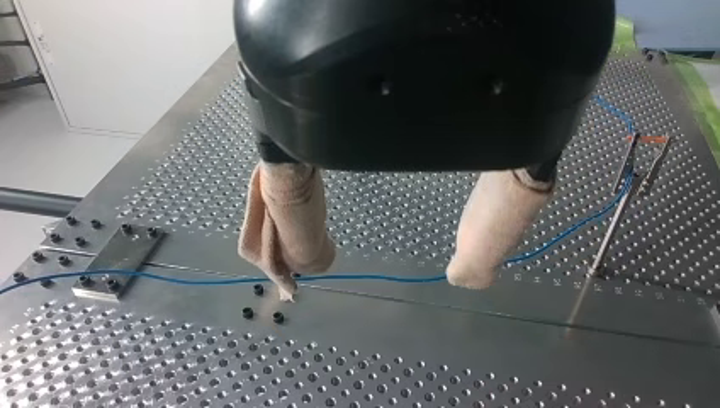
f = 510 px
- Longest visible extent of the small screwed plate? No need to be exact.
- Around 4 inches
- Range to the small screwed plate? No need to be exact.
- Around 21 inches
